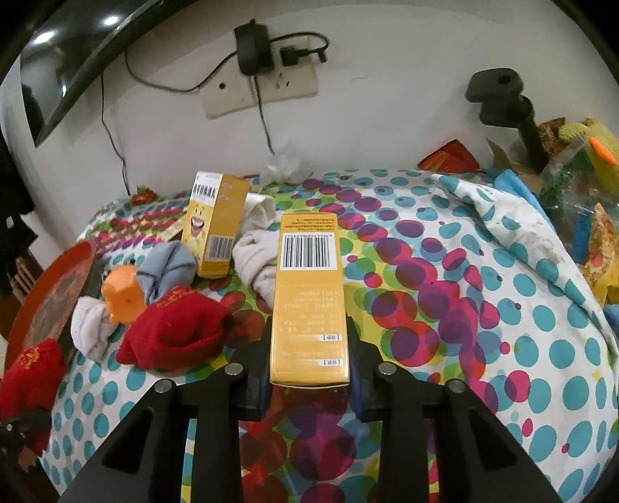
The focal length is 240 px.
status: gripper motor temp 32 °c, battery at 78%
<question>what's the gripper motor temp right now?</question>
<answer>the gripper motor is at 32 °c.</answer>
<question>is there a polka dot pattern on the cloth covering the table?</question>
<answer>yes, it has dots</answer>
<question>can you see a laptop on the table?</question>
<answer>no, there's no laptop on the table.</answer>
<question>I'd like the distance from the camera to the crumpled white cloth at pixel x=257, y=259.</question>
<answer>0.167 m.</answer>
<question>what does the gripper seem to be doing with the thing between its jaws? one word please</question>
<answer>holding</answer>
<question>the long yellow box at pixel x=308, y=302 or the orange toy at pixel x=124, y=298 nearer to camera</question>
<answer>The long yellow box.</answer>
